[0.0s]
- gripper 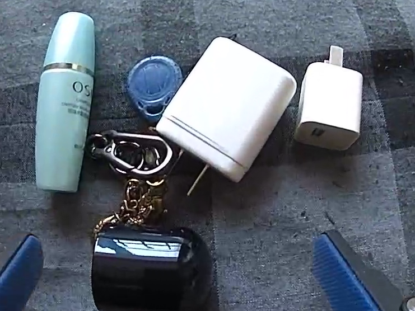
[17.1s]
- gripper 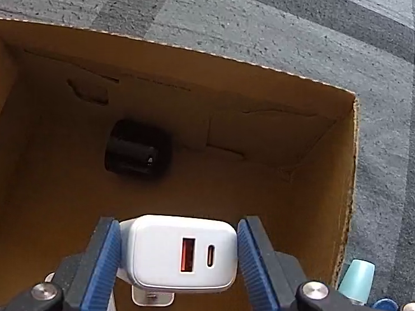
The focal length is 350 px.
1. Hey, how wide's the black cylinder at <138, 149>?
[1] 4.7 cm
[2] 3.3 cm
[1] 4.7 cm
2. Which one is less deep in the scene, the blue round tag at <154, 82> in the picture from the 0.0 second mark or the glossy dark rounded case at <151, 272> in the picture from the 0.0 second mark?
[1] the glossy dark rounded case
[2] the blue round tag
[1] the glossy dark rounded case
